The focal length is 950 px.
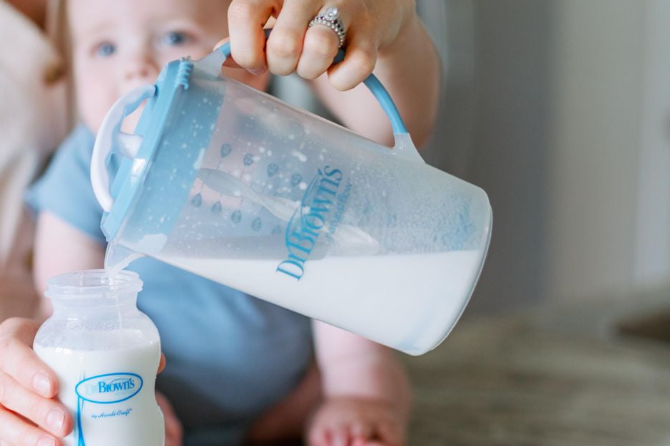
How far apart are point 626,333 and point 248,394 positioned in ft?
2.64

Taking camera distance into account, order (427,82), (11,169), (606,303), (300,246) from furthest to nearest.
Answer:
(606,303) → (11,169) → (427,82) → (300,246)

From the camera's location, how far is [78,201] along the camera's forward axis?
3.07 ft

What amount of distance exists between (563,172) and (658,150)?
2.56ft

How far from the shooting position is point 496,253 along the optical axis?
2.95 metres

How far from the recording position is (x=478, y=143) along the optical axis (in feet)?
9.59

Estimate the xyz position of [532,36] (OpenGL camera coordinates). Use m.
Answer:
(0.62, 0.59, -3.06)

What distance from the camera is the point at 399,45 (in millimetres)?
774

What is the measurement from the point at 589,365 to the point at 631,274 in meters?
2.63

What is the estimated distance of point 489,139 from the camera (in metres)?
2.97

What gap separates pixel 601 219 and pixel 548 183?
0.51 meters

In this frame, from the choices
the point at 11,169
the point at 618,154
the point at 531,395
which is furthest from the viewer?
the point at 618,154

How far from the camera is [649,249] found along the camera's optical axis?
155 inches

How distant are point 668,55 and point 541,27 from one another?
104 cm

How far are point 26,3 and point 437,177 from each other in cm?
60

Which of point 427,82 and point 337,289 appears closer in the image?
point 337,289

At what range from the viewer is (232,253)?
2.02 feet

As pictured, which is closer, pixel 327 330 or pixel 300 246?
pixel 300 246

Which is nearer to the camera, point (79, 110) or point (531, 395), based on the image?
point (79, 110)

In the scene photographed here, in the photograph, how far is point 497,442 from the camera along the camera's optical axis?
1.10 metres

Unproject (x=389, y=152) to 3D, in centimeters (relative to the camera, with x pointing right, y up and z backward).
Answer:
(4, 5, -67)

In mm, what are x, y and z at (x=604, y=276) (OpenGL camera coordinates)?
(1017, -202, -3689)

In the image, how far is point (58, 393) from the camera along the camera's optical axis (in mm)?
616
